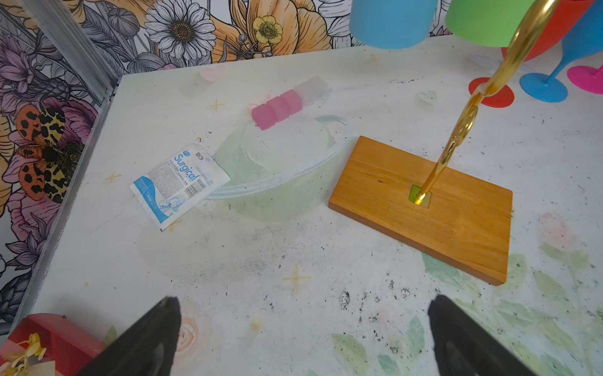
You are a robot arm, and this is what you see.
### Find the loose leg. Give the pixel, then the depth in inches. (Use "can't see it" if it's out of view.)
can't see it

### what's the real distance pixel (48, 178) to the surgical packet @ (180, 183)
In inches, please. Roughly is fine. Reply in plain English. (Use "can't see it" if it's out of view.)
As the crow flies, pixel (48, 178) to the surgical packet @ (180, 183) is 9 inches.

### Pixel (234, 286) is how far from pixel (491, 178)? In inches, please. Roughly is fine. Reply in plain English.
In the real scene, pixel (491, 178) and pixel (234, 286) are separated by 15 inches, point to point.

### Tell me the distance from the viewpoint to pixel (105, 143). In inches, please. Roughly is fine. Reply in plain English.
From the lens, pixel (105, 143) is about 17 inches away.

